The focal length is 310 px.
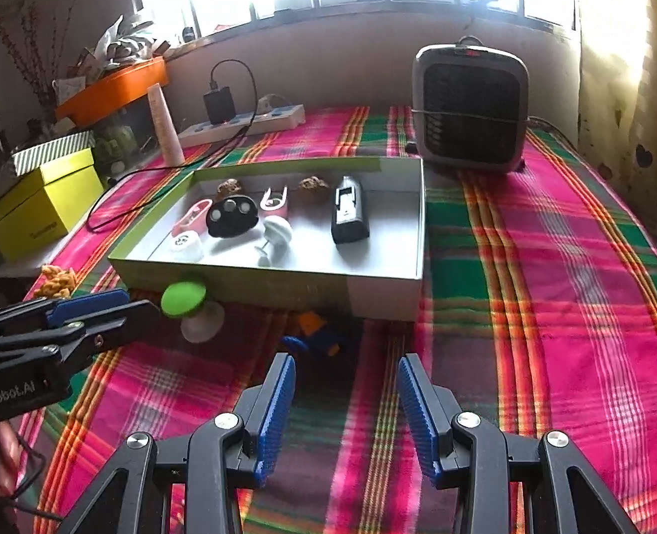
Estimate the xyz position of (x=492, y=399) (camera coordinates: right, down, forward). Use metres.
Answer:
(0.081, 0.065, 0.127)

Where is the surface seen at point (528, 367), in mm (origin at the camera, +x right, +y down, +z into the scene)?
(107, 53, 134)

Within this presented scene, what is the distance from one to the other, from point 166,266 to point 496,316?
21.3cm

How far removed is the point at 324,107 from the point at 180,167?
0.322 metres

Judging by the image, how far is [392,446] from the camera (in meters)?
0.121

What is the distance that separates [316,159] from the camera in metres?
0.270

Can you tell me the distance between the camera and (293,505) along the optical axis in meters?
0.105

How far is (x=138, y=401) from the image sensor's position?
0.153 m

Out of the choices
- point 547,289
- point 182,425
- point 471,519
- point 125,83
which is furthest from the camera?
point 125,83

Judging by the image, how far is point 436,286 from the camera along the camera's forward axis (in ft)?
0.610

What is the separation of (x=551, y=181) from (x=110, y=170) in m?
0.777

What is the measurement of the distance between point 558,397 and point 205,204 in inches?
12.57

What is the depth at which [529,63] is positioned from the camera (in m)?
0.420

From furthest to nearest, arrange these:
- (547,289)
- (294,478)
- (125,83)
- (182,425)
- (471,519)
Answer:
(125,83)
(547,289)
(182,425)
(294,478)
(471,519)

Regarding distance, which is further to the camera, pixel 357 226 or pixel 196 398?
pixel 357 226

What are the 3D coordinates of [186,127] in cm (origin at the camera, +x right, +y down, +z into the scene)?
(-35.3, -34.8, 64.8)

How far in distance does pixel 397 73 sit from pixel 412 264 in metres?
0.497

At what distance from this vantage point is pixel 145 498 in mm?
45

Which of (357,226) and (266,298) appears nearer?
(266,298)

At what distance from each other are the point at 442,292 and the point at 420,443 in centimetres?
11.9

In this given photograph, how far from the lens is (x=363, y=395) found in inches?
5.62

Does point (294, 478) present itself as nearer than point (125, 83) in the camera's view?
Yes

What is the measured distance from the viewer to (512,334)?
150 mm
